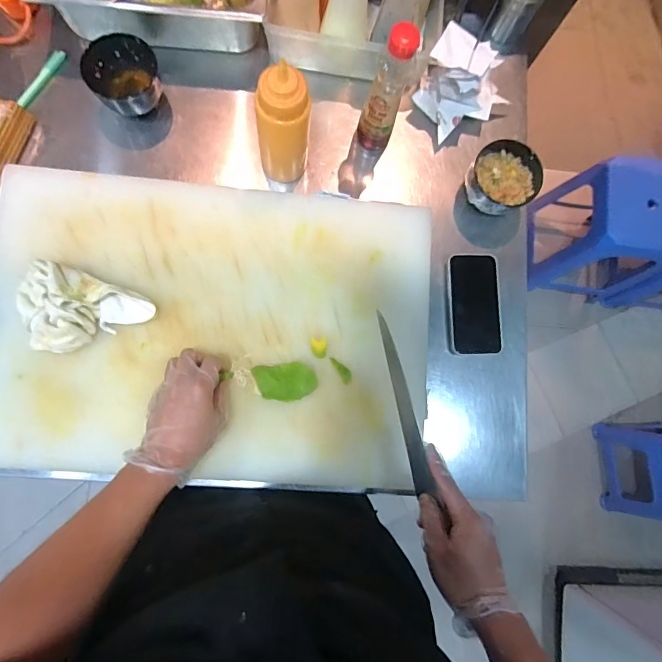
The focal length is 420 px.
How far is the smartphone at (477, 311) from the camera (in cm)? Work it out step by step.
Edge pixels: (472, 254), (475, 354)
Physical size across the line of sight ≈ 14.6 cm
Size in pixels = √((475 − 472)² + (354 − 254)²) = 100 px
Depth = focal length × physical size ÷ size in pixels = 420 × 14.6 ÷ 100 = 61.3 cm
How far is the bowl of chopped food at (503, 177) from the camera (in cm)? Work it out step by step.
Edge pixels: (463, 178), (543, 178)
Physical size across the line of sight ≈ 11.7 cm
Size in pixels = 543 − 463 = 80 px
Depth = focal length × physical size ÷ size in pixels = 420 × 11.7 ÷ 80 = 61.4 cm
